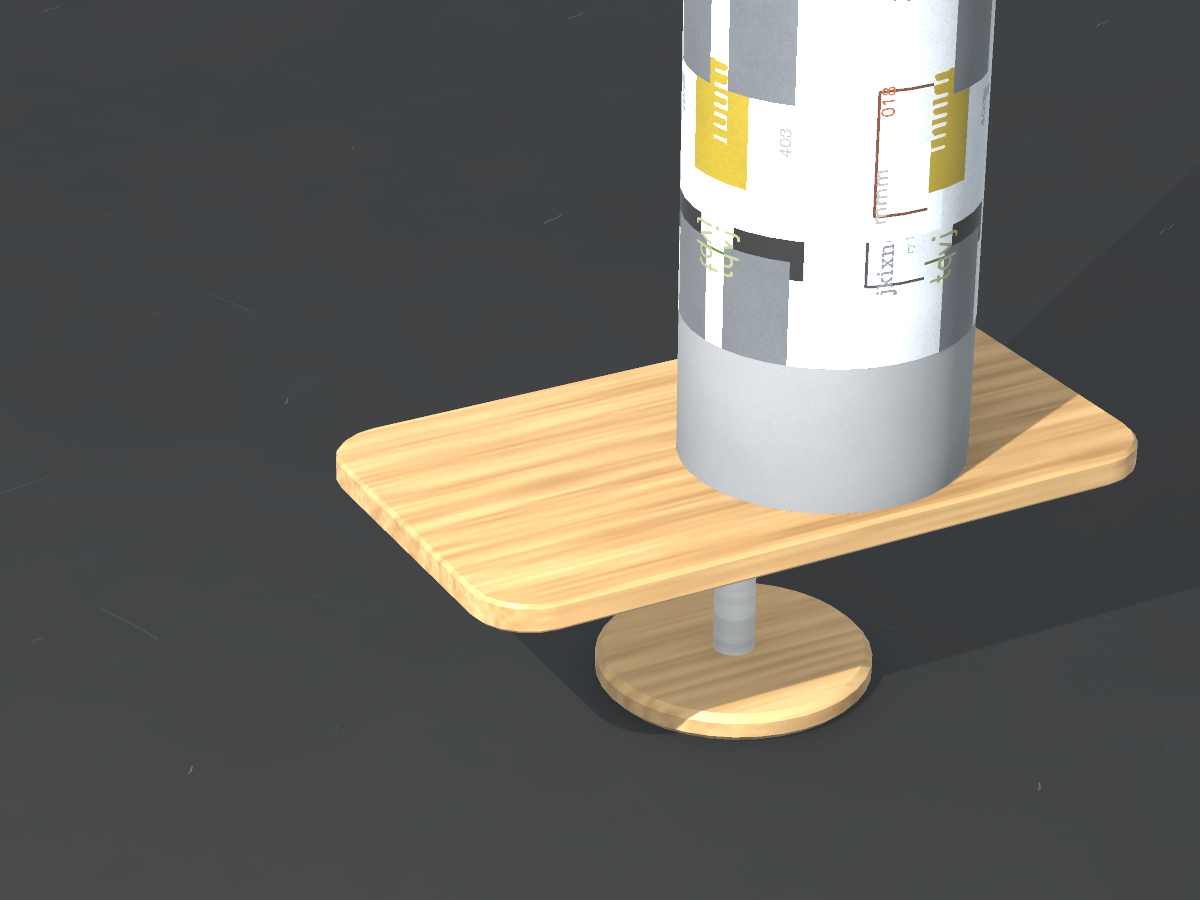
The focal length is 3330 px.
- hey which is further back, the spot at pixel column 281, row 404 or the spot at pixel column 673, row 169
A) the spot at pixel column 281, row 404
B) the spot at pixel column 673, row 169
- B) the spot at pixel column 673, row 169
- If I'm looking through this camera, how far away is the spot at pixel column 827, row 630?
A) 41.2 centimetres
B) 90.4 centimetres
C) 18.8 centimetres
D) 198.0 centimetres
- B) 90.4 centimetres
- Of the spot at pixel column 120, row 309 and the spot at pixel column 895, row 482, which one is farther from the camera?
A) the spot at pixel column 895, row 482
B) the spot at pixel column 120, row 309
- B) the spot at pixel column 120, row 309
- How far does the camera sit from the spot at pixel column 465, row 64?
A) 65.4 centimetres
B) 132.3 centimetres
C) 32.3 centimetres
D) 16.0 centimetres
- B) 132.3 centimetres
- Can you tell how far the spot at pixel column 1150, row 296 is from the camera?
A) 233.7 centimetres
B) 112.4 centimetres
C) 54.0 centimetres
- B) 112.4 centimetres
